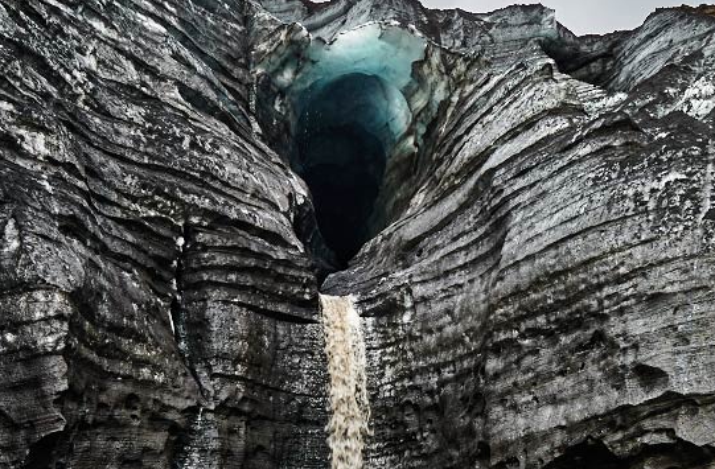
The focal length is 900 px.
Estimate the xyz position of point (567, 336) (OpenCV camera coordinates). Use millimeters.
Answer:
(3077, 1479, 12875)

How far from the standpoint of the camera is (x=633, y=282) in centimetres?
1232

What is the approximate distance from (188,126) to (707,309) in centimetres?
1143

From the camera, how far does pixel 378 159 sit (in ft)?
99.6

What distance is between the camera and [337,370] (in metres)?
16.7

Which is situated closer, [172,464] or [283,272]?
[172,464]

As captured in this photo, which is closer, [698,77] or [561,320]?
[561,320]

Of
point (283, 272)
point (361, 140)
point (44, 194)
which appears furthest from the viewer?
point (361, 140)

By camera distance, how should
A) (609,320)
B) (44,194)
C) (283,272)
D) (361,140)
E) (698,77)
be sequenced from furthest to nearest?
1. (361,140)
2. (698,77)
3. (283,272)
4. (44,194)
5. (609,320)

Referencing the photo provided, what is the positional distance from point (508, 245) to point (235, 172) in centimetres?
648

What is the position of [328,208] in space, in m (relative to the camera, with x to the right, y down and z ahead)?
(-0.95, -0.87, 32.58)

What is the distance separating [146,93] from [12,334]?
738 centimetres

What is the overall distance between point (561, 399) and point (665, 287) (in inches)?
85.3

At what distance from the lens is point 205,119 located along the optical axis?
20138mm

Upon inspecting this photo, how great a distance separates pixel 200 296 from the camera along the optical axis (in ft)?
53.3

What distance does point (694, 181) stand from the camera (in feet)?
41.2

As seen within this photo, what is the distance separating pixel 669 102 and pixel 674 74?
4.61 ft

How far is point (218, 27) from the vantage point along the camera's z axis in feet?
89.8

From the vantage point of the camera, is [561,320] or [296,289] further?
[296,289]

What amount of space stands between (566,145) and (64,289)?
8.18 meters

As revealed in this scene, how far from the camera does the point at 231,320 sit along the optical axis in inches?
633

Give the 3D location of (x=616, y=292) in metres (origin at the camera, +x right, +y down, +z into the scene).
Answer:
(3.68, 0.81, 12.47)

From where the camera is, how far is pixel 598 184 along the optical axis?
1383cm
